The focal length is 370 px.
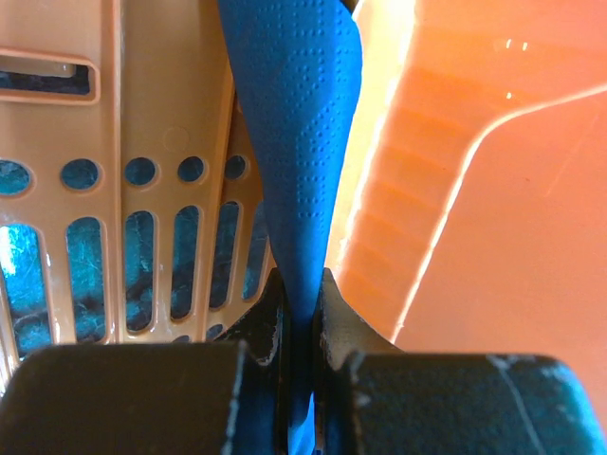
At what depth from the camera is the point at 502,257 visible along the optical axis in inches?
5.34

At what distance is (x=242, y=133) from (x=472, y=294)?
10.7 centimetres

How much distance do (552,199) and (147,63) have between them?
129mm

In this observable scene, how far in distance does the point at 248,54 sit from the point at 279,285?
0.240 feet

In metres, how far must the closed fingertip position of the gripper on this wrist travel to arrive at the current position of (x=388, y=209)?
0.046

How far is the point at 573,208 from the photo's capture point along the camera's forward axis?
118 millimetres

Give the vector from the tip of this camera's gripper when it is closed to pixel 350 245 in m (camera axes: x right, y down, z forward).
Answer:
(0.022, -0.010, 0.030)

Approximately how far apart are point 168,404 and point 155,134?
91 millimetres

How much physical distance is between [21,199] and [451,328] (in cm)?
15.6

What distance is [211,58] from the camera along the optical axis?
0.343 ft

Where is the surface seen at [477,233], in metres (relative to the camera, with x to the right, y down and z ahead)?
(0.063, 0.002, 0.139)

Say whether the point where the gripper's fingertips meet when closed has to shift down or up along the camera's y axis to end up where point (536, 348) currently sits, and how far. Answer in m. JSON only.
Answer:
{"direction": "down", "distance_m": 0.026}

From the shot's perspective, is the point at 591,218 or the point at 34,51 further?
the point at 591,218

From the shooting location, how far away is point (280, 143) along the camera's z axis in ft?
0.276

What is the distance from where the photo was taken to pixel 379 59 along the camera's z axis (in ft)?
0.460

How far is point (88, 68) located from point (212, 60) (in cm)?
3.2

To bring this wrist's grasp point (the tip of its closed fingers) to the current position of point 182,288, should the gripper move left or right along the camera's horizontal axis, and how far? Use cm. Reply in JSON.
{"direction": "left", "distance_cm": 4.7}

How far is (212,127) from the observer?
116mm

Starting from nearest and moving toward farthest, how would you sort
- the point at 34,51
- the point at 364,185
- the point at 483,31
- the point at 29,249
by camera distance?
the point at 34,51 → the point at 29,249 → the point at 483,31 → the point at 364,185

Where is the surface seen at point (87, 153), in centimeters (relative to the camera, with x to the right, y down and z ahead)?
(-5.9, -2.0, 9.8)

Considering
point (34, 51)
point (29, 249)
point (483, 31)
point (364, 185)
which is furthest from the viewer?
point (364, 185)

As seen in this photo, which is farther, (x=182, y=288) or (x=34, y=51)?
(x=182, y=288)

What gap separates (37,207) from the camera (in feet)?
0.319

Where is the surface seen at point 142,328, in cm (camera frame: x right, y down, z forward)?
(-6.2, 3.7, 13.9)

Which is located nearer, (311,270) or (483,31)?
(311,270)

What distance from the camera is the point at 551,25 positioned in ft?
0.357

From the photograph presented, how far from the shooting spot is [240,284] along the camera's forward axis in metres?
0.160
